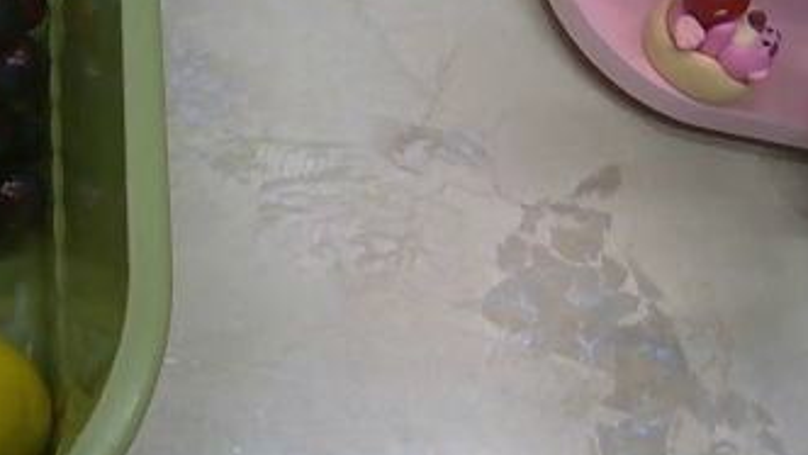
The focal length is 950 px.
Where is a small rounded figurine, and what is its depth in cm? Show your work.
Location: (709, 42)
Edges: (651, 57), (751, 7)
Size in the image = √((751 − 651)² + (57 − 7)²) = 112 px
Real size ≈ 4.9 cm
Depth = focal length × real size / size in the image = 950 × 4.9 / 112 = 41.6 cm
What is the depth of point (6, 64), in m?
0.29
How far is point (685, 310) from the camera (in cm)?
45.1
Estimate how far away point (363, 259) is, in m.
0.40
